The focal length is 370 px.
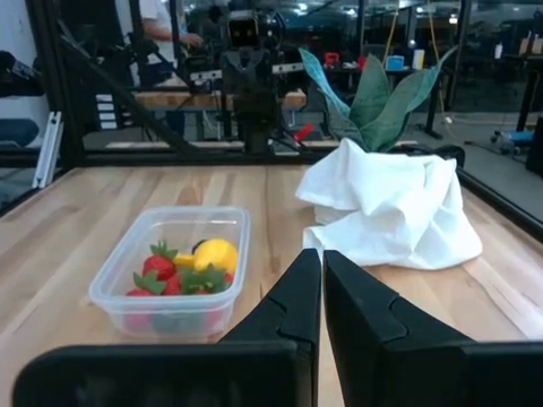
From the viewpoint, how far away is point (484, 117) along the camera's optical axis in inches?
176.70

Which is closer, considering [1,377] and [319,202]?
[1,377]

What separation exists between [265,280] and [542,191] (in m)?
3.075

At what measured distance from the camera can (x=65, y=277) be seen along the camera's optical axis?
1.302ft

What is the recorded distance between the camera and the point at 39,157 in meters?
0.660

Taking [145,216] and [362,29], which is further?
[362,29]

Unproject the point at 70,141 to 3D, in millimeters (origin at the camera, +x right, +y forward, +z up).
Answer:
(-373, 709, 115)

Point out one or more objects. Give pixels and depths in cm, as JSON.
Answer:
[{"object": "yellow lemon", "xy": [215, 253], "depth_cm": 35.7}]

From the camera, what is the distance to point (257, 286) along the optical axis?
37.8cm

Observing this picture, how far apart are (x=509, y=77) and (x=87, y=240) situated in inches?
200.80

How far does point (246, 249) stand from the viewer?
0.349 meters

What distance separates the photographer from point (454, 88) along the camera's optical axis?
440.3 cm

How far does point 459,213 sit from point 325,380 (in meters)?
0.260

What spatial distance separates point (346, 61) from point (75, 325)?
4.421 m

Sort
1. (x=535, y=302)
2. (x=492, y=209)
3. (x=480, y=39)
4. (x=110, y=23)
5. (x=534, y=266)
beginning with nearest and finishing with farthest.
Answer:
(x=535, y=302) < (x=534, y=266) < (x=492, y=209) < (x=110, y=23) < (x=480, y=39)

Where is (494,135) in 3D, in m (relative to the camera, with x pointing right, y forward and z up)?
(2.437, 3.856, 0.748)

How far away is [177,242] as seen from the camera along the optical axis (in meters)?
0.430

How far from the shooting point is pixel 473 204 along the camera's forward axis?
1.779ft
